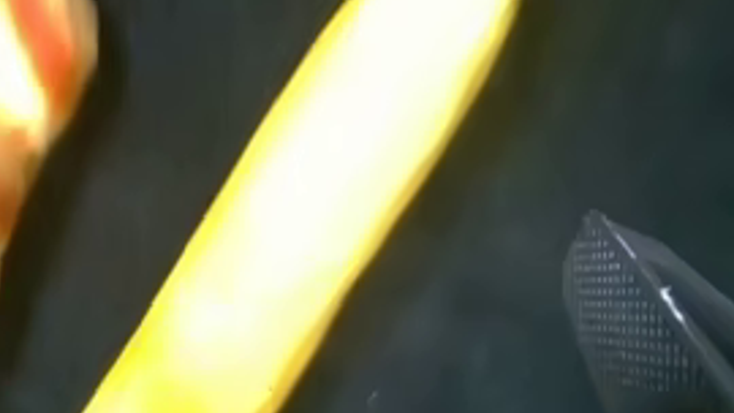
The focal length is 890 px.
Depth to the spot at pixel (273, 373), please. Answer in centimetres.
18.3 centimetres.
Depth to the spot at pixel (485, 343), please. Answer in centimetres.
21.4 centimetres.
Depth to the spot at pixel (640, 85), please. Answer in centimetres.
21.1 centimetres.
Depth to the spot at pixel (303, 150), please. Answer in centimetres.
17.7 centimetres.
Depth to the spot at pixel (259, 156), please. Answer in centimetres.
18.0 centimetres.
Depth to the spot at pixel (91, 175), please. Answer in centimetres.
20.4 centimetres.
